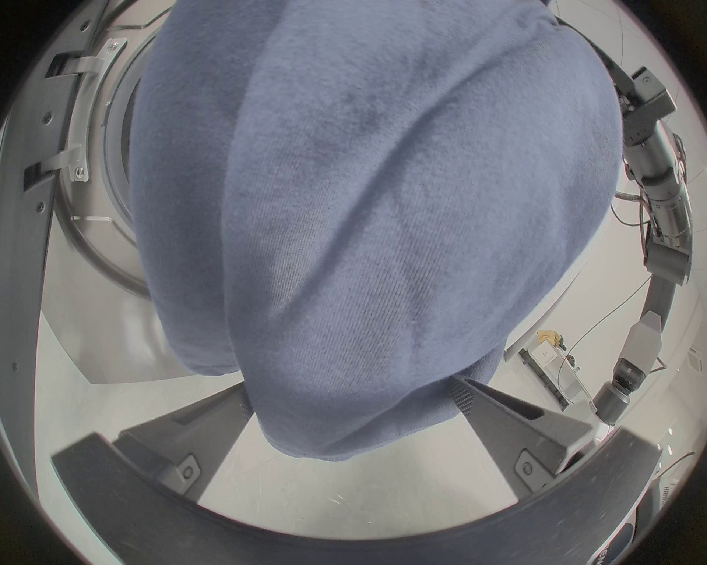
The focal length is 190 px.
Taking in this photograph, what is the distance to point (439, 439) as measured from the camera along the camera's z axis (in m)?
0.503

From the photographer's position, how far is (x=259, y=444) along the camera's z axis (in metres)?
0.297

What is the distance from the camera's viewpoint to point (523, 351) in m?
1.772

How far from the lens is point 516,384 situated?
1.148 m

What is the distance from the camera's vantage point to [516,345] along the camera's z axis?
4.483 feet

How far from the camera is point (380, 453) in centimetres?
39.8
